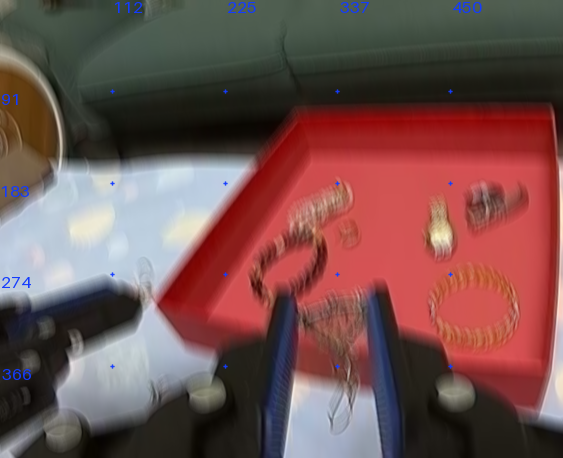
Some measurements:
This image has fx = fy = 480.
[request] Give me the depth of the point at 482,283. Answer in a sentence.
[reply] The point at 482,283 sits 295 millimeters from the camera.
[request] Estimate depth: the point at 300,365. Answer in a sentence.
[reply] From the viewpoint of this photo, the point at 300,365 is 276 millimeters away.
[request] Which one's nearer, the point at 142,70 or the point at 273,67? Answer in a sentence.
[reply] Looking at the point at 142,70 and the point at 273,67, what sits nearer the lens is the point at 273,67.
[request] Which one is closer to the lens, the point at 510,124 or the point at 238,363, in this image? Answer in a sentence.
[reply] Of the point at 510,124 and the point at 238,363, the camera is closer to the point at 238,363.
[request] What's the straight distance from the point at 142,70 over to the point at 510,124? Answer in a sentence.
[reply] The distance separating the point at 142,70 and the point at 510,124 is roughly 1007 millimeters.
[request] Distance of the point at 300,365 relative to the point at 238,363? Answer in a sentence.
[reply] The point at 300,365 lies at a distance from the point at 238,363 of about 189 millimeters.
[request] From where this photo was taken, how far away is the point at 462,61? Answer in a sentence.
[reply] The range from the camera to the point at 462,61 is 779 millimeters.
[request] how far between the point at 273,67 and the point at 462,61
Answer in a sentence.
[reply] The point at 273,67 and the point at 462,61 sit about 397 millimeters from each other.
